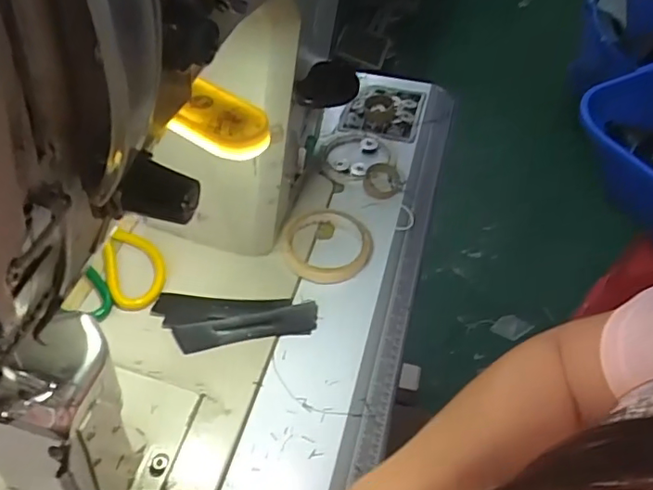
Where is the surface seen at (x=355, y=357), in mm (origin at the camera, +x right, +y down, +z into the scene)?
(26, 100, 513)

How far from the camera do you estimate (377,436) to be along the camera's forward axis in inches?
19.21

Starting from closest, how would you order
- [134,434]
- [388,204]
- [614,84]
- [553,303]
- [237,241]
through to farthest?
[134,434] < [237,241] < [388,204] < [614,84] < [553,303]

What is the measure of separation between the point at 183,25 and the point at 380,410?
1.302 ft

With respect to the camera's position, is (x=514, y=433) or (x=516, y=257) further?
(x=516, y=257)

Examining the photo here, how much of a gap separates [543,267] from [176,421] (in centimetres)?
124.4

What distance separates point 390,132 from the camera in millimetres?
722

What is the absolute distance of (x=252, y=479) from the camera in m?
0.443

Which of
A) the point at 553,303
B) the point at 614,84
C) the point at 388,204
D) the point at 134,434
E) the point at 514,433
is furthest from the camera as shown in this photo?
the point at 553,303

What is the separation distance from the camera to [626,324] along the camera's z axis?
14.88 inches

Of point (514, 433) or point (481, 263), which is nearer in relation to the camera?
point (514, 433)

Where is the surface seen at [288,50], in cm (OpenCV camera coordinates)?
(-2.7, -13.6, 40.6)

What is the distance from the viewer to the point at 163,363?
492 mm

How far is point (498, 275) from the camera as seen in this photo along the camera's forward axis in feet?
4.993

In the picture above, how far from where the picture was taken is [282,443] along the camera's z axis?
465mm

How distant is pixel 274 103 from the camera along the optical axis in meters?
0.441

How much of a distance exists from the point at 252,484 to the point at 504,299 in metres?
1.177

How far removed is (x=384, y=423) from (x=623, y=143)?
0.688m

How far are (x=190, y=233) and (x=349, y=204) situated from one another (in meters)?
0.176

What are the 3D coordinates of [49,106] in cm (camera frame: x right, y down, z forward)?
(-8.2, -4.1, 17.1)

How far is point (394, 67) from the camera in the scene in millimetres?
2101

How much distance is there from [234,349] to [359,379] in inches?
4.48

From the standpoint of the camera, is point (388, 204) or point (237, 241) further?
point (388, 204)
